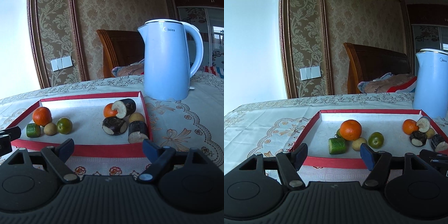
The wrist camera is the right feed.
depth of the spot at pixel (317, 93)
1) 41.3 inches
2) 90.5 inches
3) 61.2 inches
1) 41.3 inches
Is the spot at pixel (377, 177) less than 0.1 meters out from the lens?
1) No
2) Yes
2) Yes
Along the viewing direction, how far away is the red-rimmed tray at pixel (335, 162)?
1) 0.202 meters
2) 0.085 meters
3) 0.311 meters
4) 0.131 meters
1) 0.202 meters
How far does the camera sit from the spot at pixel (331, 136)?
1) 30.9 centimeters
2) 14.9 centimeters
1) 30.9 centimeters
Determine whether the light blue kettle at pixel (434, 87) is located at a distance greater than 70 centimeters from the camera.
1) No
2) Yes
1) No
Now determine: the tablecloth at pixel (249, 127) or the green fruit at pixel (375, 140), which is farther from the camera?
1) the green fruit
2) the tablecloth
2) the tablecloth
